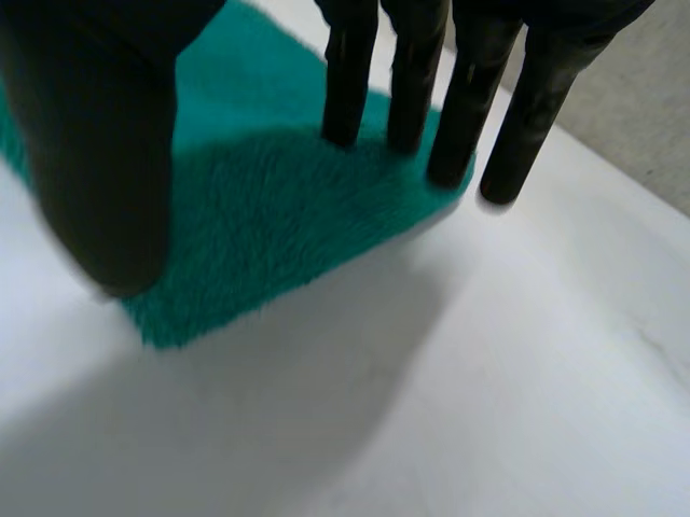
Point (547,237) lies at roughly 29 centimeters from the camera.
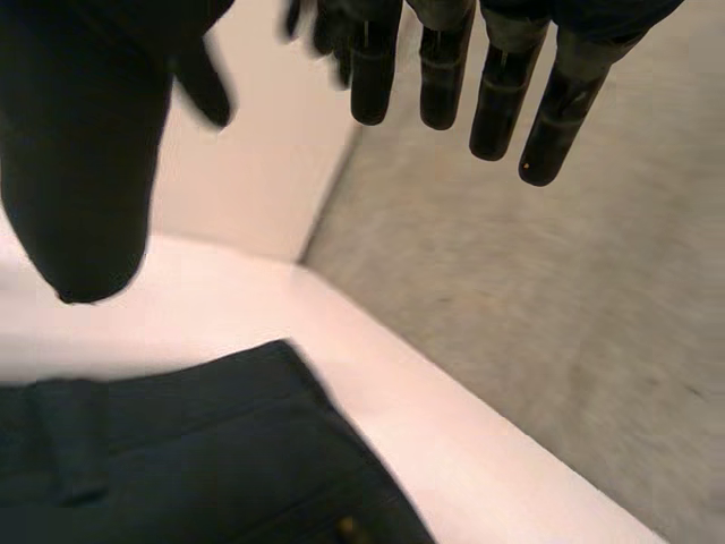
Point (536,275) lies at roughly 66 centimeters from the camera.
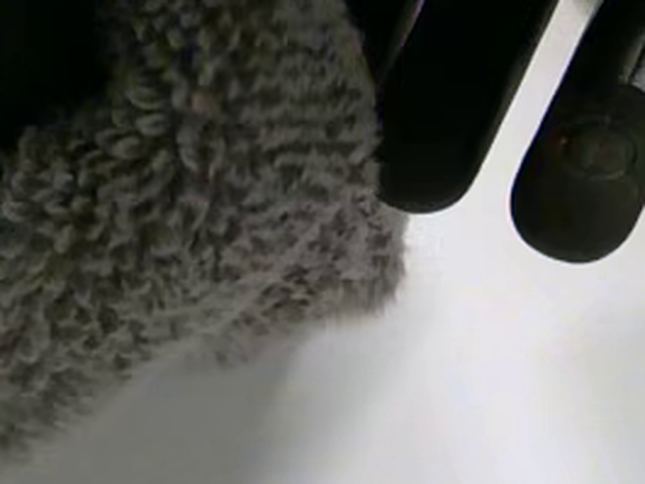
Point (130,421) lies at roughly 18 centimeters from the camera.
